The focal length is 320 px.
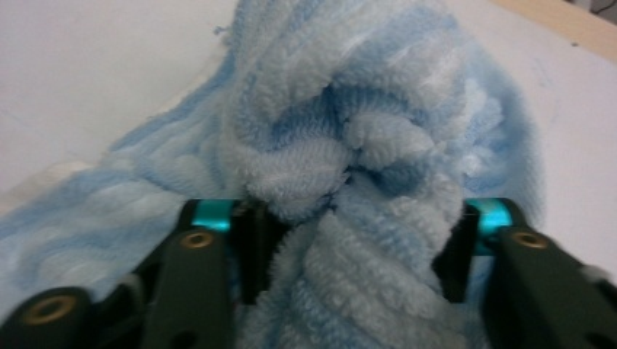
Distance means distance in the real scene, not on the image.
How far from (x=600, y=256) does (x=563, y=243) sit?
1.6 centimetres

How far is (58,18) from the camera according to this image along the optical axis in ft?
0.491

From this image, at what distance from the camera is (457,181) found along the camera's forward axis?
3.01 inches

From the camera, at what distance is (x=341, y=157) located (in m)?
0.082

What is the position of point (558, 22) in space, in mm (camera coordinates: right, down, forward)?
(153, -93, 192)

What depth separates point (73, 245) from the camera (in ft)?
0.298

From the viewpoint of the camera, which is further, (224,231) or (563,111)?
(563,111)

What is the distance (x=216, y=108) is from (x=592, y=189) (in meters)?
0.173

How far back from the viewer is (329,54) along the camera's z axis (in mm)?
72

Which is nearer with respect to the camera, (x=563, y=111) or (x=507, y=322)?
(x=507, y=322)

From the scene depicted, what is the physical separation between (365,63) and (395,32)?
10 millimetres

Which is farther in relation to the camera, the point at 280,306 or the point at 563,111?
the point at 563,111

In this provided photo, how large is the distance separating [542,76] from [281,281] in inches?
7.10

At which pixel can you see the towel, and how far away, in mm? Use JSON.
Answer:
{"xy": [349, 109], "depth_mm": 78}

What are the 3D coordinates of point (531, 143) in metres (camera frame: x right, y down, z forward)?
(0.100, -0.014, 0.140)

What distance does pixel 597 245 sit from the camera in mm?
135

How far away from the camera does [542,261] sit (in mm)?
63

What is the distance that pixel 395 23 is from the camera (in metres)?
0.073
